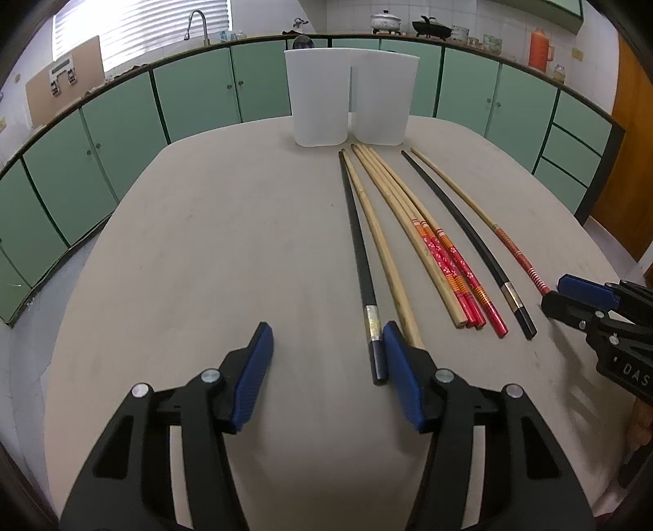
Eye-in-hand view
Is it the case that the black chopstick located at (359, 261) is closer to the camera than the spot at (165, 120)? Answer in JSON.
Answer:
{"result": true}
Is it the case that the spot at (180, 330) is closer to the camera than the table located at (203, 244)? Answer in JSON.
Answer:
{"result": true}
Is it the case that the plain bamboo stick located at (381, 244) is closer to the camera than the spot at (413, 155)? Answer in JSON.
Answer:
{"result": true}
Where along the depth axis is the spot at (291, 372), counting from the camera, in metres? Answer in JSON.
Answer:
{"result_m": 0.111}
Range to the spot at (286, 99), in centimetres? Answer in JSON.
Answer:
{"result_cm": 150.5}
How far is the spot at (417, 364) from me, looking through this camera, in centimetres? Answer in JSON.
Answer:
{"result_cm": 8.4}
